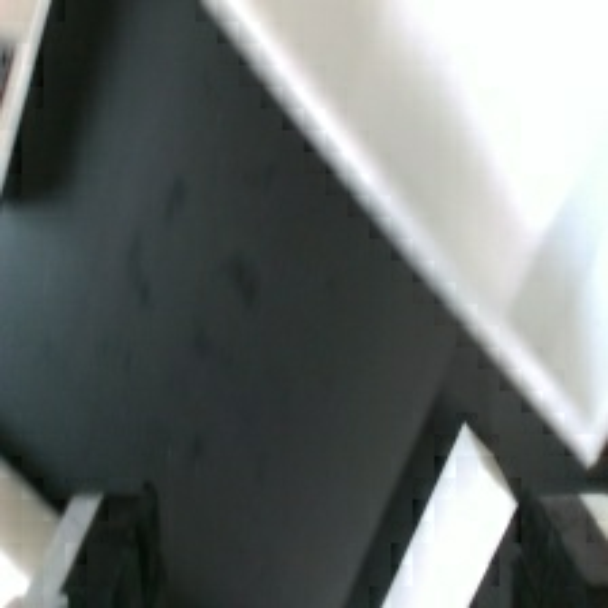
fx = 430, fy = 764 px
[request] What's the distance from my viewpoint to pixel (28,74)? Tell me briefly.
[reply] Measured from the camera, pixel (28,74) is 0.210 m away.
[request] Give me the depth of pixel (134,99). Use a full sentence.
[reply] From where the picture was taken, pixel (134,99) is about 0.213 m away.
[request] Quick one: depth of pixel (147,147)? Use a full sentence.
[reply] The distance from the camera to pixel (147,147) comes out to 0.217 m.
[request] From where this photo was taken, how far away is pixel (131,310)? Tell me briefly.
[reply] The depth at pixel (131,310) is 0.230 m.
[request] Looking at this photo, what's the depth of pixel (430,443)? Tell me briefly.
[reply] The depth at pixel (430,443) is 0.243 m.
